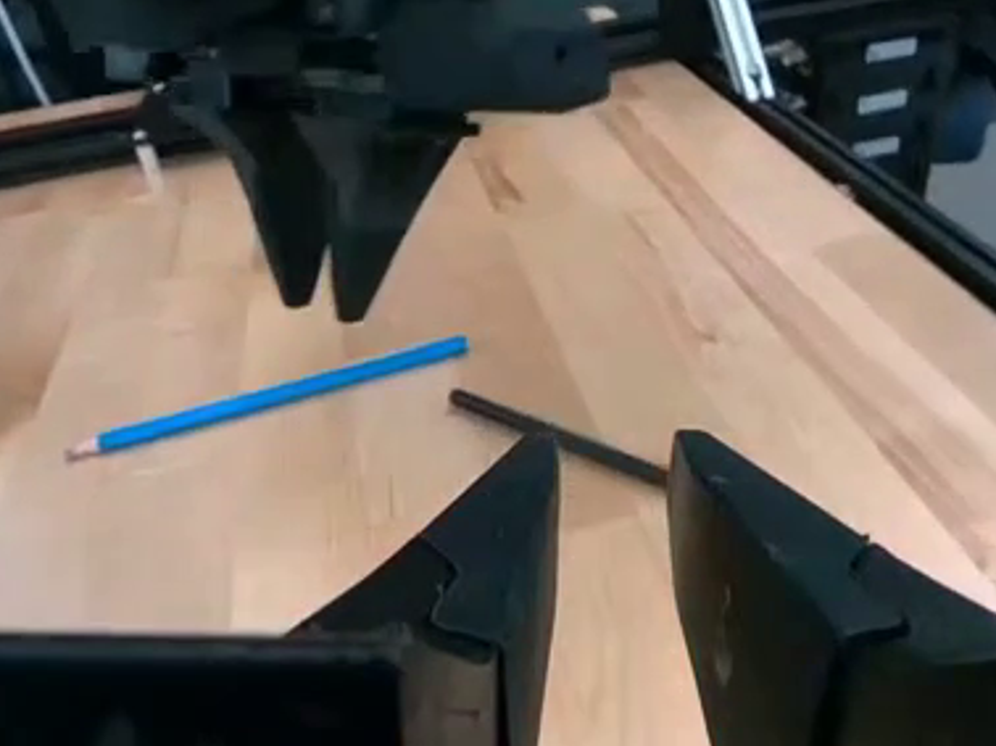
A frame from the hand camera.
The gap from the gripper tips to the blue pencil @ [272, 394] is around 0.284m.
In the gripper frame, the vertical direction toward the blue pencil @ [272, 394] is down.
